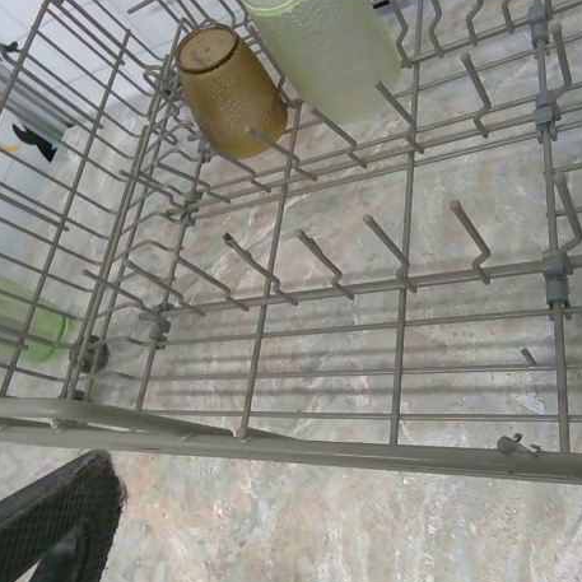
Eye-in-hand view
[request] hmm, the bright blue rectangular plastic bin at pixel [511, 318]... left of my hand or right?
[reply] no bright blue rectangular plastic bin in this image
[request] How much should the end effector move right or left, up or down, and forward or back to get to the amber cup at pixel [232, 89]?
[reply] left by 3.5 inches / up by 1.9 inches / forward by 12.5 inches
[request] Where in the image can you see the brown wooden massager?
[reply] brown wooden massager not found
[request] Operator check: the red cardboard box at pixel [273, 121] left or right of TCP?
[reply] not found
